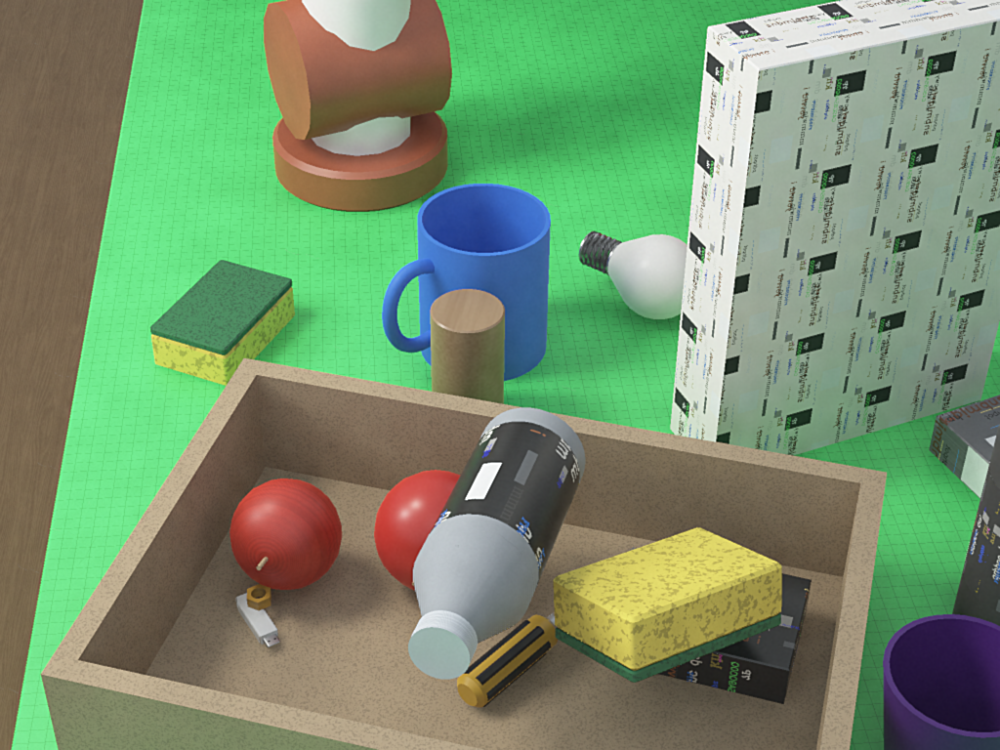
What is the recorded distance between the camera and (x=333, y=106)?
4.025ft

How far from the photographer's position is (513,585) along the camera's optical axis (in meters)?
0.814

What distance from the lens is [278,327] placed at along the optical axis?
1.153 m

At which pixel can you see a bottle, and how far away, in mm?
(493,537), 819 mm

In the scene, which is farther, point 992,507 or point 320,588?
point 320,588

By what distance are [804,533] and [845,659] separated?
14.4cm

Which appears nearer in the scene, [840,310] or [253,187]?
[840,310]

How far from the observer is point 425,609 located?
80.5cm

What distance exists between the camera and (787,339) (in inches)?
39.23

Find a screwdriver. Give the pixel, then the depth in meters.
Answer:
(507, 660), 0.893 meters

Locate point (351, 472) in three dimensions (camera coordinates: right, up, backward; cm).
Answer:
(-9.0, -5.9, -102.7)

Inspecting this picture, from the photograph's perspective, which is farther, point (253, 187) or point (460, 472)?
point (253, 187)

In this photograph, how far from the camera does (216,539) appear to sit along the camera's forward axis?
3.217ft

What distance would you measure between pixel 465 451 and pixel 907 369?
28.7 centimetres

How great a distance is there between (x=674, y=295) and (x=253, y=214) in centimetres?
33.9

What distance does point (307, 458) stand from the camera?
1.030m

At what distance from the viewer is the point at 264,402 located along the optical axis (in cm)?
101.1

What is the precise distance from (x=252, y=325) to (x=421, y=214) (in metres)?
0.135

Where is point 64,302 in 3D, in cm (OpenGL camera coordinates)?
(-66.6, 11.1, -259.2)
